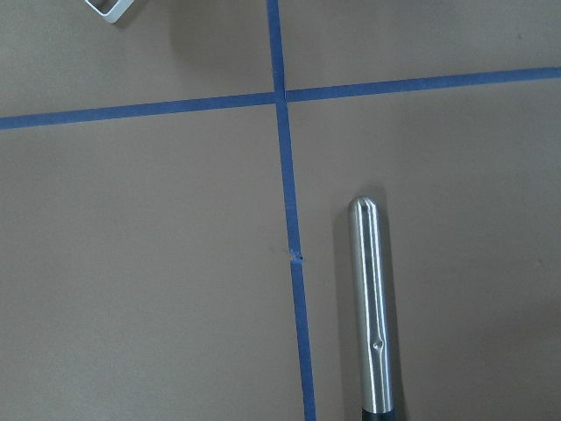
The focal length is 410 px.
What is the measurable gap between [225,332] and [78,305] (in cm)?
12.9

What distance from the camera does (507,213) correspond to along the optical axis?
348 millimetres

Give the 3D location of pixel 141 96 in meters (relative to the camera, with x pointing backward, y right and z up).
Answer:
(-0.345, -0.118, 0.099)

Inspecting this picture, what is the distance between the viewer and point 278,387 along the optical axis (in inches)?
13.87

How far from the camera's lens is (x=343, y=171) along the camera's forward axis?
34.7 cm

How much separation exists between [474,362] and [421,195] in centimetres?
15.2

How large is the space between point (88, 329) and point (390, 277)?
26.3 cm

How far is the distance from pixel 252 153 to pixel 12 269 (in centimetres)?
22.9

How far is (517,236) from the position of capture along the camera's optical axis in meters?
0.349

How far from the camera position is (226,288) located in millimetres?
350

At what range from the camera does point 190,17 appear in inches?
13.49

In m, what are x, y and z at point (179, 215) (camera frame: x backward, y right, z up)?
(-0.348, -0.087, -0.002)

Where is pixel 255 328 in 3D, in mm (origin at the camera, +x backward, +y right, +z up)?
(-351, -22, -99)

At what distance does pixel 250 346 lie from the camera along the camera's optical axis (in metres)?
0.351

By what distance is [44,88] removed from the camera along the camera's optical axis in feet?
1.130

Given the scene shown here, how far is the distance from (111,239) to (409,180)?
0.259m

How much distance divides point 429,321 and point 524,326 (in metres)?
0.083

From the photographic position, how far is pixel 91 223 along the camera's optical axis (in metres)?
0.348
